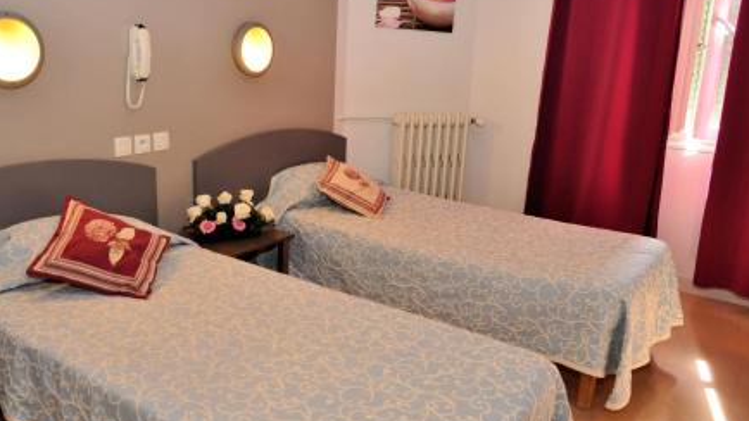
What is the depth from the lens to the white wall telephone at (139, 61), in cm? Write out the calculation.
Opposite edges: (141, 22), (136, 109)
Real span across the line of sight: about 37.0 cm
Span in the image = sqrt((141 - 136)^2 + (109 - 22)^2) = 87 px
Focal length: about 660 px
Depth = focal length * real span / span in the image = 660 * 37.0 / 87 = 280.7 cm
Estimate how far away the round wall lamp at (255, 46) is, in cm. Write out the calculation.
Opposite edges: (253, 21), (253, 76)
Real span across the line of sight: about 28.2 cm
Span in the image = 76 - 21 = 55 px
Depth = focal length * real span / span in the image = 660 * 28.2 / 55 = 338.4 cm
